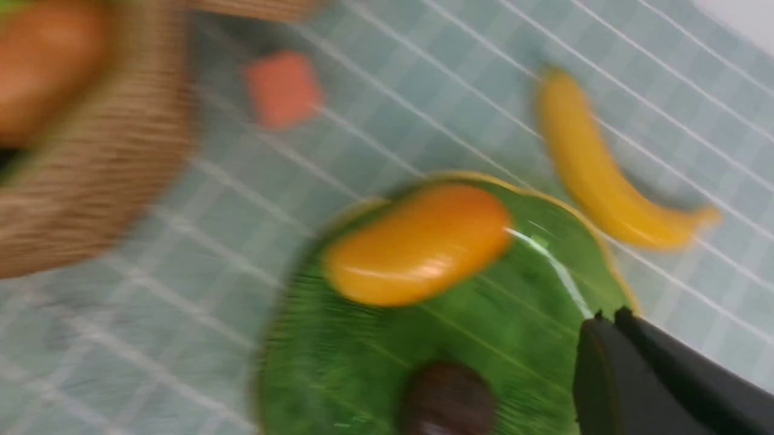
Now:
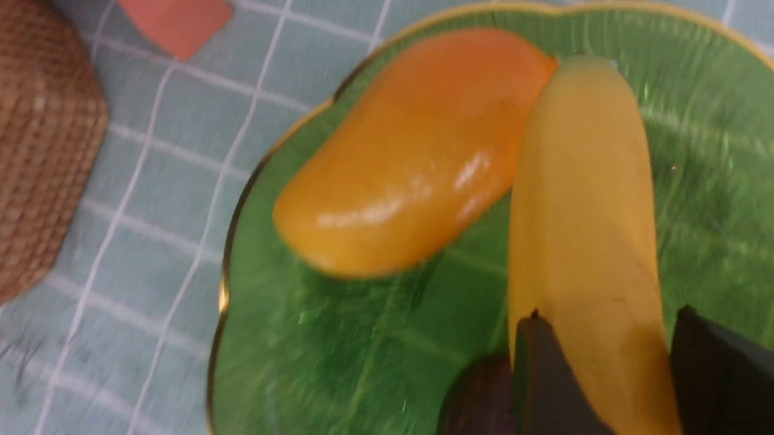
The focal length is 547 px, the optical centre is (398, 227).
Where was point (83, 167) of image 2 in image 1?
[161, 180]
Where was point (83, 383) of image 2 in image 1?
[121, 341]
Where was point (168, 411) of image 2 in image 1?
[191, 371]
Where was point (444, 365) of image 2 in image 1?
[393, 367]
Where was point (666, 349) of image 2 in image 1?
on the gripper
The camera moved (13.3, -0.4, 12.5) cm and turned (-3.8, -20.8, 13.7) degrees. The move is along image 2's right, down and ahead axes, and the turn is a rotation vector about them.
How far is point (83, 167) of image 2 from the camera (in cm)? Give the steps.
In image 1: (161, 180)
Lens distortion: small
Without the rotation = (161, 180) rotated by (3.8, 20.8, -13.7) degrees = (363, 179)
Parallax in x = 363 − 83 = 280 px
Pixels from centre = 363 − 398 = -35 px
Depth = (focal length × move right − pixels from centre × move ahead) / parallax = (547 × 13.3 − (-35) × 12.5) / 280 = (7275.1 − (-437.5)) / 280 = 7712.6 / 280 = 27.5 cm
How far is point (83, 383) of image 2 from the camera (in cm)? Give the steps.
In image 1: (121, 341)
Lens distortion: small
Without the rotation = (121, 341) rotated by (3.8, 20.8, -13.7) degrees = (366, 328)
Parallax in x = 366 − 83 = 283 px
Pixels from centre = 366 − 398 = -32 px
Depth = (focal length × move right − pixels from centre × move ahead) / parallax = (547 × 13.3 − (-32) × 12.5) / 283 = (7275.1 − (-400)) / 283 = 7675.1 / 283 = 27.1 cm
